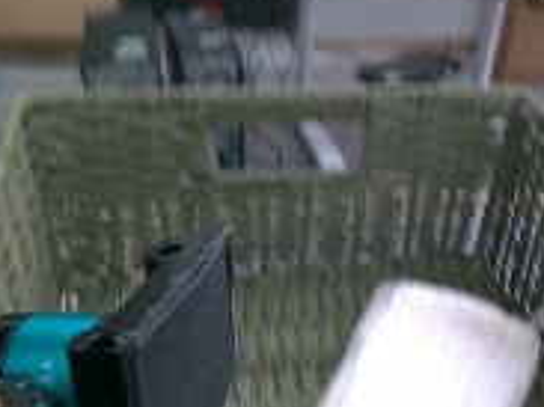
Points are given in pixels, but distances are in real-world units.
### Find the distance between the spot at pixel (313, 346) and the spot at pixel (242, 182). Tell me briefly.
About 95 mm apart.

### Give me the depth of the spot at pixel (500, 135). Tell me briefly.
353 mm, roughly.

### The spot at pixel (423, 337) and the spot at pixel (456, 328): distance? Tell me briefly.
My estimate is 19 mm.

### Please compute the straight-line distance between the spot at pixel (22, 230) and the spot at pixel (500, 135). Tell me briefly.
Approximately 246 mm.

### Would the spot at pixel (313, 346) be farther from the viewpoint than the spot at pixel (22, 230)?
Yep.

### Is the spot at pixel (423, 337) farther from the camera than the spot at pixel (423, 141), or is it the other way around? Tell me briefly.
The spot at pixel (423, 141), I'd say.

